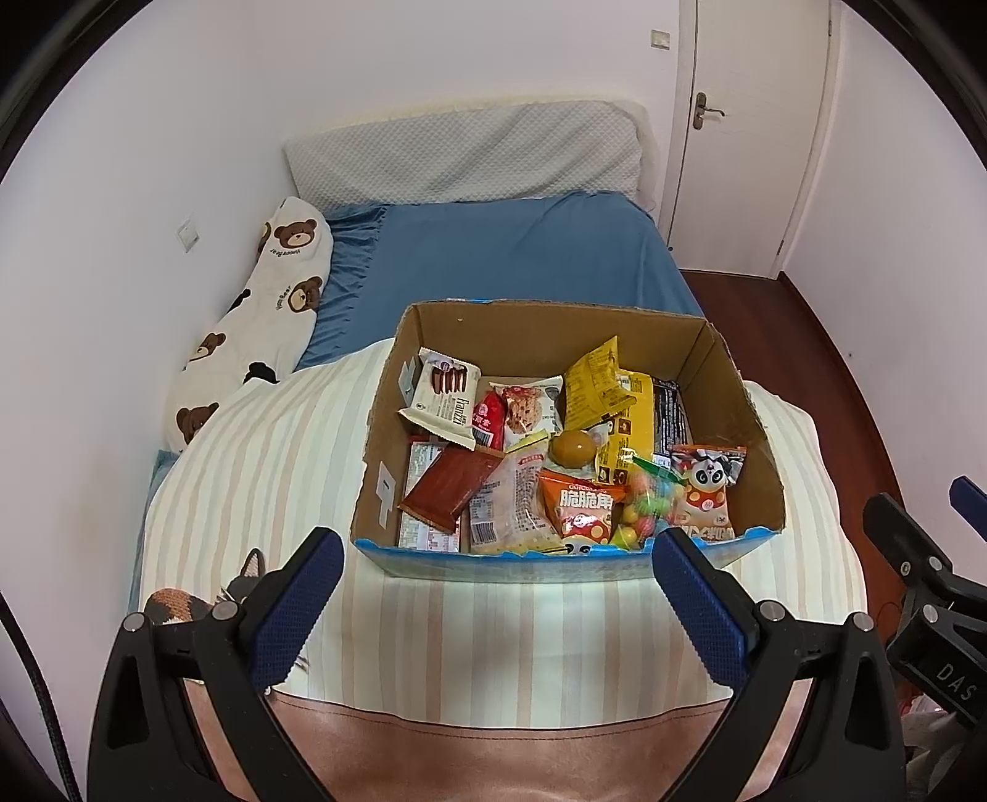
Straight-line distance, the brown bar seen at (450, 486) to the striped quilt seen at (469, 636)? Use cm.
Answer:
Looks like 13.6 cm.
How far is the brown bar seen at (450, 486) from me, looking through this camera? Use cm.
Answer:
It's about 33.1 cm away.
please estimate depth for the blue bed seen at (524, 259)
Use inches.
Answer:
It's about 44.1 in away.
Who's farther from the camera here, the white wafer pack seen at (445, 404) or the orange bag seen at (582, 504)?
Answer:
It would be the white wafer pack.
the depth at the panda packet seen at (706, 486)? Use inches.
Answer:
The depth is 12.1 in.
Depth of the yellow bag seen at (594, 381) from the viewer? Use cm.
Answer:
I'd say 36.6 cm.
